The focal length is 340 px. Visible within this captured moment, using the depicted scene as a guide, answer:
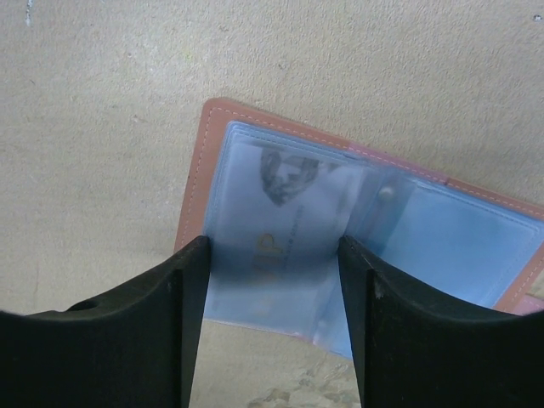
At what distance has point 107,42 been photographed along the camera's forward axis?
12.6 cm

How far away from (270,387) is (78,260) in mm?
128

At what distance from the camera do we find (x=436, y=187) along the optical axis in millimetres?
136

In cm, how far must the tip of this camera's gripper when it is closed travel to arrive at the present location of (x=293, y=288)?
2.6

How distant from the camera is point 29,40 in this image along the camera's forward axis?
0.128m

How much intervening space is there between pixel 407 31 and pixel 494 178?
69 mm

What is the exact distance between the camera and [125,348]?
0.066 metres

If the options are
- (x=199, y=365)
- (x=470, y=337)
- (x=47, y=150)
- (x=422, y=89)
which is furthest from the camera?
(x=199, y=365)

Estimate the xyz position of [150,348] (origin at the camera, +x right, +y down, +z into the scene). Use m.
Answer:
(-0.030, 0.034, 0.080)

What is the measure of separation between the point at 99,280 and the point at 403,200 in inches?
6.07

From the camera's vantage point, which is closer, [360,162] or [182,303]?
[182,303]

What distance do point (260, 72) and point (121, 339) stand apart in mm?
102

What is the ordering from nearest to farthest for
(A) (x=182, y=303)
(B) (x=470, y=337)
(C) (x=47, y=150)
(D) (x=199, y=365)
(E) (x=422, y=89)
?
(B) (x=470, y=337)
(A) (x=182, y=303)
(E) (x=422, y=89)
(C) (x=47, y=150)
(D) (x=199, y=365)

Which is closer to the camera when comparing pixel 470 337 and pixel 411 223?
pixel 470 337

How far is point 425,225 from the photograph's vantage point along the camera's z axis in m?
0.140

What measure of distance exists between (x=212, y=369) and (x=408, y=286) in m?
0.146

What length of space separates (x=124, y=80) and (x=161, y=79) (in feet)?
0.050

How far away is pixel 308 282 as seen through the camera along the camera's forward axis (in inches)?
6.17

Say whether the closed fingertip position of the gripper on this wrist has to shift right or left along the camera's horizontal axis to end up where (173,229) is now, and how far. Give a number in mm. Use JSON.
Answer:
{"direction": "left", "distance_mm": 48}

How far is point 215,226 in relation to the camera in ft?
0.489

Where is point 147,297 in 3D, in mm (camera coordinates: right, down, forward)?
(-32, 22, 82)

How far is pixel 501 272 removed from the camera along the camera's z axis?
0.490ft

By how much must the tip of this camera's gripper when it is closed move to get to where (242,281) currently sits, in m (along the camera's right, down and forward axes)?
(-0.015, 0.019, 0.008)

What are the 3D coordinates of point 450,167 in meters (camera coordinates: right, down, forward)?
(0.071, -0.017, 0.136)

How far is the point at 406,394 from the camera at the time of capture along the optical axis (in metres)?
0.076

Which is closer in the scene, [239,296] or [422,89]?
[422,89]

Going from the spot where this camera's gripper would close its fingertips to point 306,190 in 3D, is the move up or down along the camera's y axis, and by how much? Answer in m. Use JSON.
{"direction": "up", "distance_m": 0.023}
